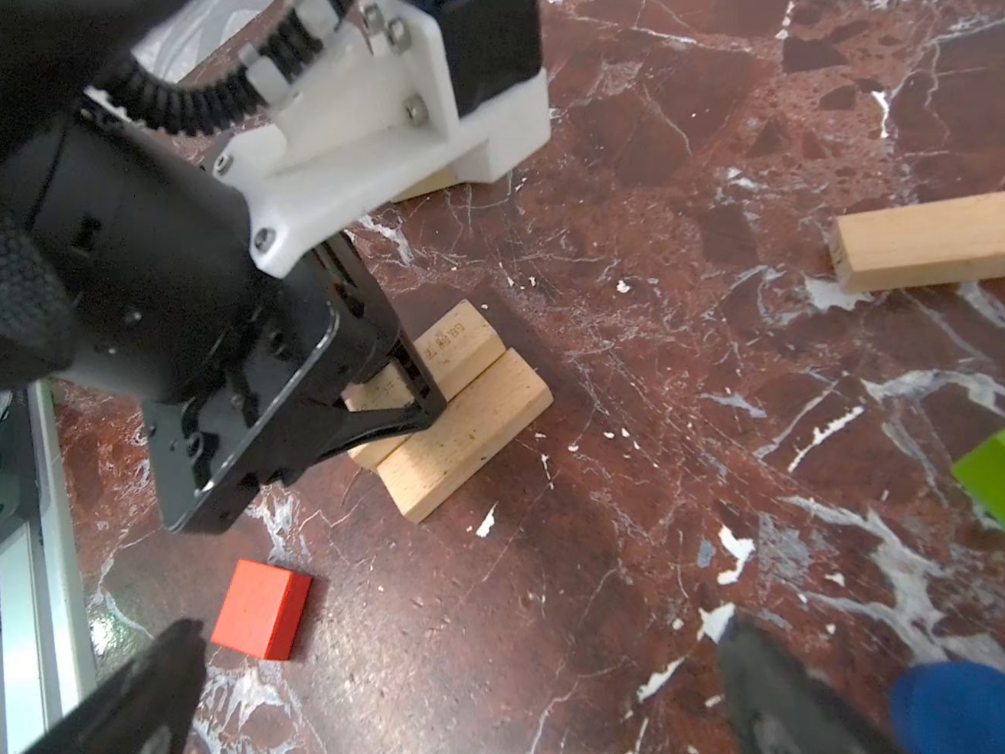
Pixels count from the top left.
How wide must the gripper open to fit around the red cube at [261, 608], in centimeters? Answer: 3.3
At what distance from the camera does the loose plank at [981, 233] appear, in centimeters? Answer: 17.8
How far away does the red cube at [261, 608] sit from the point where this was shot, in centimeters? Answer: 20.6
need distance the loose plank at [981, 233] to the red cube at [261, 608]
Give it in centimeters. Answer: 29.3
